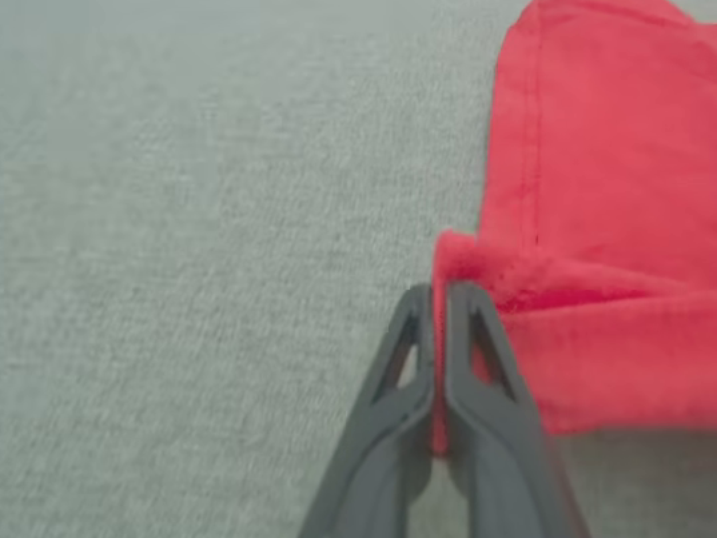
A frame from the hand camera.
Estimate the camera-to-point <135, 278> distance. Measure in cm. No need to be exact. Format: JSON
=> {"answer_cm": 19}
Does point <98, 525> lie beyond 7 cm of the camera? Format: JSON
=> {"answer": true}
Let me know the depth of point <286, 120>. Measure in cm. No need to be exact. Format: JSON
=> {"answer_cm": 25}
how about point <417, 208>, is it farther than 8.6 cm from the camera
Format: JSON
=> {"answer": true}
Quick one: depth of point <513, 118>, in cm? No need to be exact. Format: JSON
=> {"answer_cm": 24}
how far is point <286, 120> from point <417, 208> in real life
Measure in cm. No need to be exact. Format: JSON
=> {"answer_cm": 7}
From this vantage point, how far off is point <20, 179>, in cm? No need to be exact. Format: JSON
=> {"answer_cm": 23}
